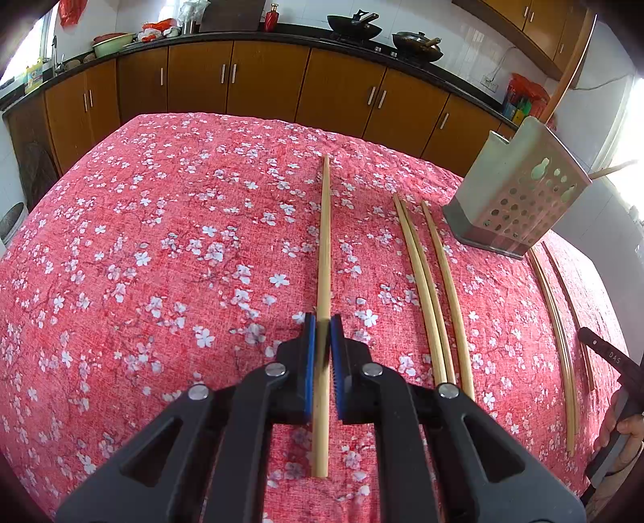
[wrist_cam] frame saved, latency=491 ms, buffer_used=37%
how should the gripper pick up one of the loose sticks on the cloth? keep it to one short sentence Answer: close the jaws gently across the middle of the stick so it stays balanced and doesn't snap.
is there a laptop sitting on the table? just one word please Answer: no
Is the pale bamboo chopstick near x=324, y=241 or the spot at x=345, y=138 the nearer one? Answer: The pale bamboo chopstick near x=324, y=241 is in front.
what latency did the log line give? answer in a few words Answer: 491 ms
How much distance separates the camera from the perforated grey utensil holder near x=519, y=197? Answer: Roughly 16.3 centimeters.
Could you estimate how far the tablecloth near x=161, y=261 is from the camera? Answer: 12.7 centimeters from the camera.
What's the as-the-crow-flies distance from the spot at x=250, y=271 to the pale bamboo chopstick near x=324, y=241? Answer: It comes to 5.3 centimeters.
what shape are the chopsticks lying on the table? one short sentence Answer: they're long, thin and straight sticks.
